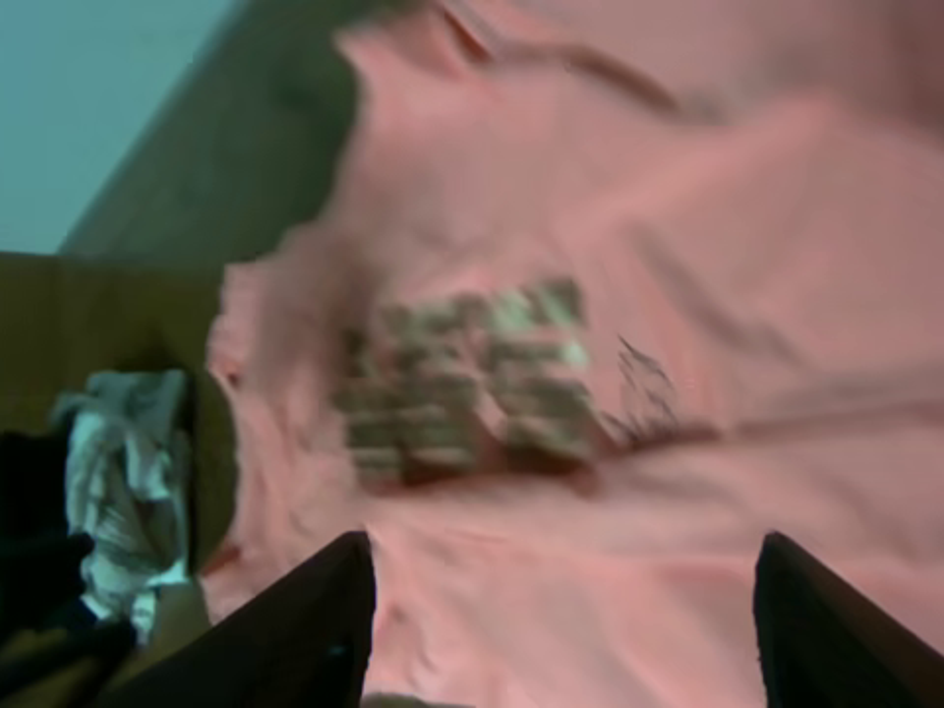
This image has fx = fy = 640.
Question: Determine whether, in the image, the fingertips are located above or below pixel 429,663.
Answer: above

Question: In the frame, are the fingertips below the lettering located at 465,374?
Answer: yes

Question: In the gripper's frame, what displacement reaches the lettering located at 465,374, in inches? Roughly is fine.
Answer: left 2 in, down 3 in, forward 9 in

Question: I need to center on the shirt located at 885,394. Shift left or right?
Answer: right

